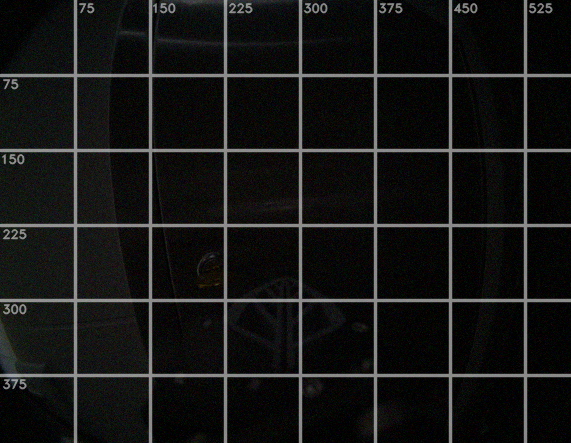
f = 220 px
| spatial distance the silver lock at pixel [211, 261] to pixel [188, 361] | 7.6 cm |
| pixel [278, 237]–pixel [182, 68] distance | 12.7 cm |
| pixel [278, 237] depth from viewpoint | 15.3 cm |
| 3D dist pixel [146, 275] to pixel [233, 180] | 7.9 cm |
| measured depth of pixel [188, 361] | 6.3 cm |
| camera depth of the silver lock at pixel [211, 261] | 13.5 cm |
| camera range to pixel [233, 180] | 13.8 cm |
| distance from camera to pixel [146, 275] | 12.2 cm |
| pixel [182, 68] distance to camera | 12.0 cm |
